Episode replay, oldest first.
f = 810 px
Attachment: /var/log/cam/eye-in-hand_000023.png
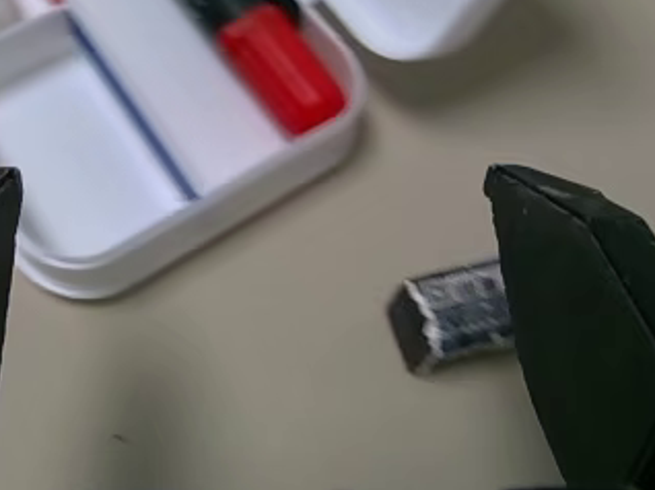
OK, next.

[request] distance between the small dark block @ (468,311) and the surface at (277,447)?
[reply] 1.8in
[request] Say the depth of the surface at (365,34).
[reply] 7.0in
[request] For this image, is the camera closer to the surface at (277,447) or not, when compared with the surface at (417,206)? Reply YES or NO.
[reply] YES
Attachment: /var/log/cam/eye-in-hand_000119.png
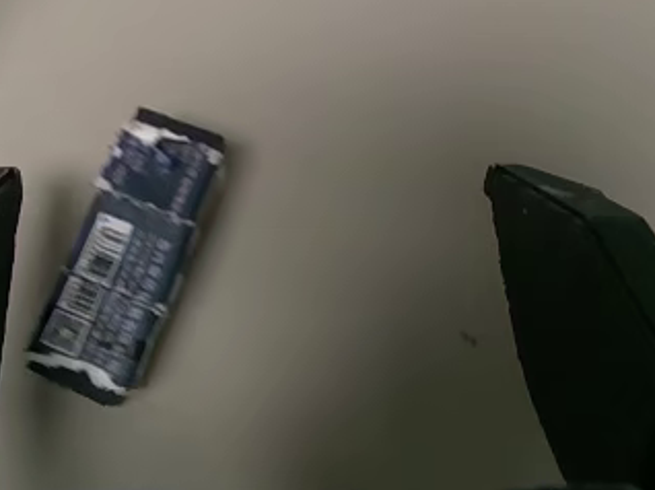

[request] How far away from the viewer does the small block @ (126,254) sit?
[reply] 4.6in
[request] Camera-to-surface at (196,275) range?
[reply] 5.2in
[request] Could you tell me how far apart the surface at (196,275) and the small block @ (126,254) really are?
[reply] 0.7in
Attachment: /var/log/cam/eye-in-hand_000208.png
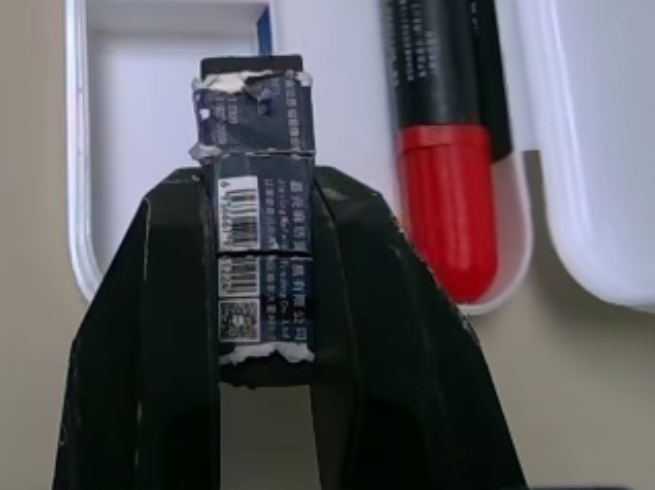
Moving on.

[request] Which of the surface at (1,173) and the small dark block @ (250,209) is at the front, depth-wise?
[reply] the small dark block @ (250,209)
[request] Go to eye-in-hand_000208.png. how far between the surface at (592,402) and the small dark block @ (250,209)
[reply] 4.0in
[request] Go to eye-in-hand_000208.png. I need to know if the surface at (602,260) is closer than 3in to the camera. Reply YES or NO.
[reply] NO
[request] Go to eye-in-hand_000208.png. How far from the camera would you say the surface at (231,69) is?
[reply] 4.5in
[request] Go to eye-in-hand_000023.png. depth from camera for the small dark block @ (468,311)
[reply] 6.6in
